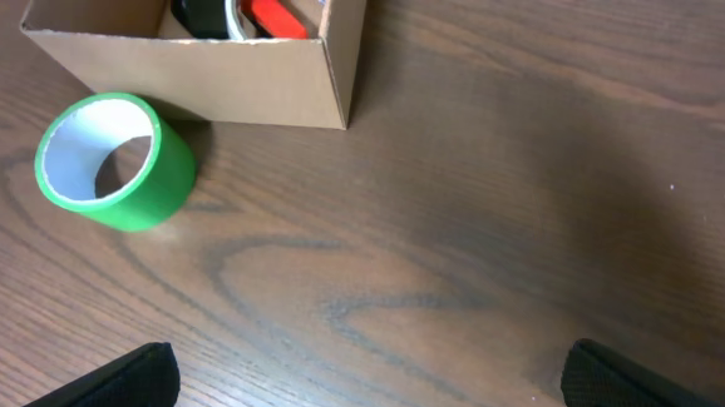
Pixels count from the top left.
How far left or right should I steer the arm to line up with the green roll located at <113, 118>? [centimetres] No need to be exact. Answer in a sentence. To be in line with the green roll located at <113, 118>, the fingertips should slide 19 centimetres left.
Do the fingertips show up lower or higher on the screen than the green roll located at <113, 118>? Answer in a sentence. In the picture, the fingertips appear lower than the green roll located at <113, 118>.
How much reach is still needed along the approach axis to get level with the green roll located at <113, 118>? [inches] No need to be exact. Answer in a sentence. The green roll located at <113, 118> lies ahead of the gripper tips, along the gripper axis, by 9 inches.
